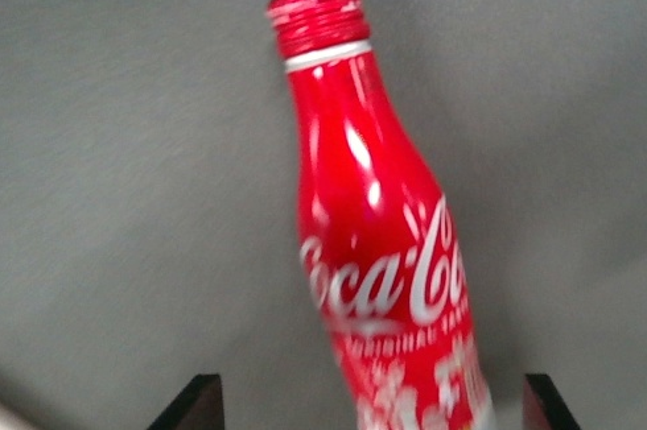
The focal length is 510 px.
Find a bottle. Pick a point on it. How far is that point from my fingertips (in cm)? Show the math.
Where the fingertips would meet: pixel (367, 383), depth: about 15.5 cm
Bottle: pixel (380, 253), depth: about 14.5 cm
Forward = object depth - fingertip depth = 14.5 - 15.5 = -1.0 cm
Right of the fingertips: about 0.4 cm
Down from the fingertips: about -4.1 cm
Distance = sqrt(forward^2 + right^2 + down^2) = sqrt((-1.0)^2 + 0.4^2 + (-4.1)^2) = 4.2 cm
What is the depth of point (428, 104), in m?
0.178
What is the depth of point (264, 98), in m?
0.176
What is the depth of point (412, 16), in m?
0.169
